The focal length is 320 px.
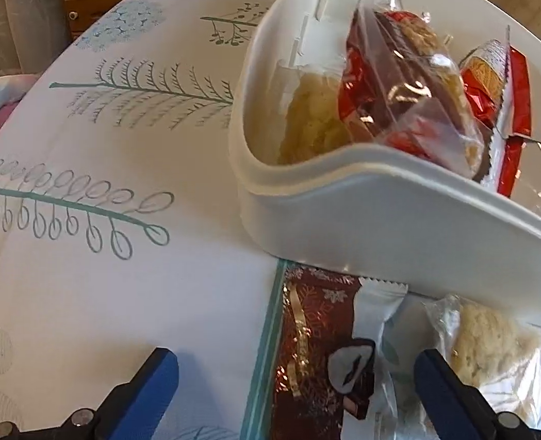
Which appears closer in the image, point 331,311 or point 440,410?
point 440,410

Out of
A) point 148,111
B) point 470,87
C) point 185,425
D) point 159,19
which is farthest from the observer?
point 159,19

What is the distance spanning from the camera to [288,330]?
0.379ft

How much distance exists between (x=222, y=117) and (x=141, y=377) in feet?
0.43

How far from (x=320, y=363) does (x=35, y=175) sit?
0.17 metres

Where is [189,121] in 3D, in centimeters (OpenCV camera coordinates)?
(-4.3, -5.3, 15.9)

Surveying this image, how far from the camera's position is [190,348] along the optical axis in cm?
11.1

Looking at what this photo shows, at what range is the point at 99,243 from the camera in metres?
0.12

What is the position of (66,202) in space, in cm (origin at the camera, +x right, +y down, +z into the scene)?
(-9.7, -1.2, 12.9)

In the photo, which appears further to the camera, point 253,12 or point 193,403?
point 253,12

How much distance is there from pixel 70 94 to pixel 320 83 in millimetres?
162

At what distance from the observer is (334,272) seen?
0.406 ft

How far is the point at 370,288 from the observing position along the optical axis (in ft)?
0.39

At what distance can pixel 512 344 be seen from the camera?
102 millimetres

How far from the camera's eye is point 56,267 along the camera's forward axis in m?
0.12

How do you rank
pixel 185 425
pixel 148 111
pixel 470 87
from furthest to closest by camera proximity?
pixel 148 111 → pixel 470 87 → pixel 185 425

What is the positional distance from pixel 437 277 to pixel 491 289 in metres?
0.02

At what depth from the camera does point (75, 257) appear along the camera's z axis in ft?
0.39

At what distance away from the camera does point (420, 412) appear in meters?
0.10

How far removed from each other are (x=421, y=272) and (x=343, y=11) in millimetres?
231

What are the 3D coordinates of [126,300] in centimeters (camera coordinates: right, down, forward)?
(-5.8, 3.0, 11.5)

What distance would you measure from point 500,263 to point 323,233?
0.06 metres

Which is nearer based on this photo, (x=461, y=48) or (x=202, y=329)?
(x=202, y=329)
